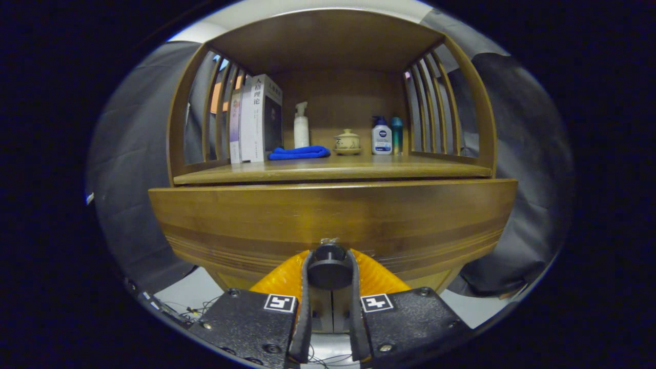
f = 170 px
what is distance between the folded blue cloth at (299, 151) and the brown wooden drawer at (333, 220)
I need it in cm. 26.3
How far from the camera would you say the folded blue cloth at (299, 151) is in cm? 37.4
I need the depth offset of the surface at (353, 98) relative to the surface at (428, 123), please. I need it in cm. 10.4
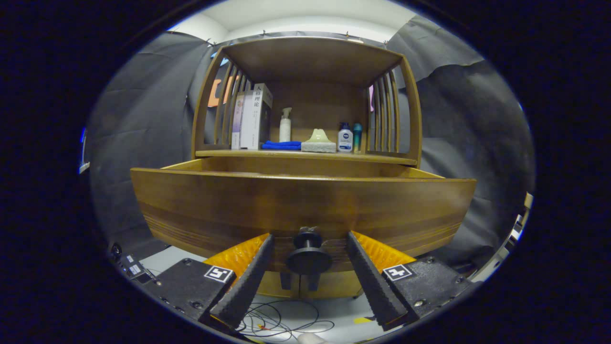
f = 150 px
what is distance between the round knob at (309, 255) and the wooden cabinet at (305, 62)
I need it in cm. 60.4
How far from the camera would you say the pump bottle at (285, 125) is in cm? 57.1
